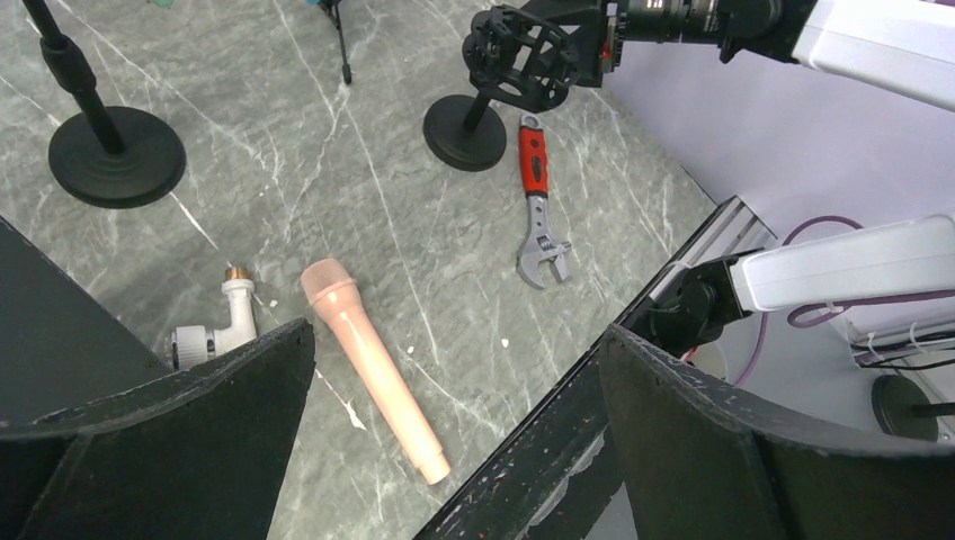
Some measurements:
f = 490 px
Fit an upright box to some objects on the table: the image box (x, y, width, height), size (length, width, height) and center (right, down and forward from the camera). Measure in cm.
- red adjustable wrench: [517, 114, 54, 175], [23.6, 6.4, 1.6], [6.8, -9.1, 61.8] cm

